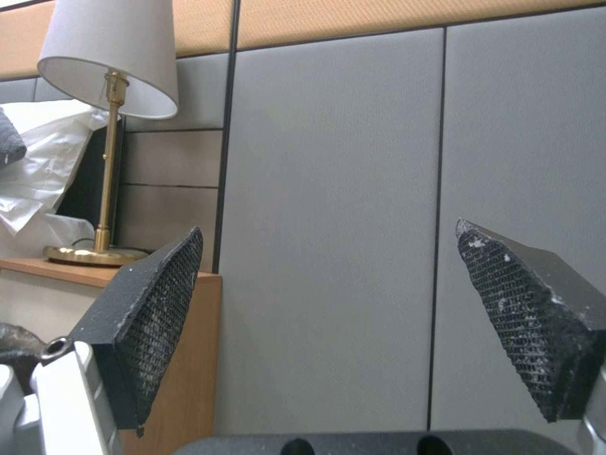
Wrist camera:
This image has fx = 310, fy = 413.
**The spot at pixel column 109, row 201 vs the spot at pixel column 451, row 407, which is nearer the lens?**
the spot at pixel column 451, row 407

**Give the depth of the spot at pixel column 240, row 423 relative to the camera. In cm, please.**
82.9 cm

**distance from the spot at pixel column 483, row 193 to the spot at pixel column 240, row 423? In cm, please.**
72.8 cm

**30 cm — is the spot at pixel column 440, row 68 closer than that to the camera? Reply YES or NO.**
NO

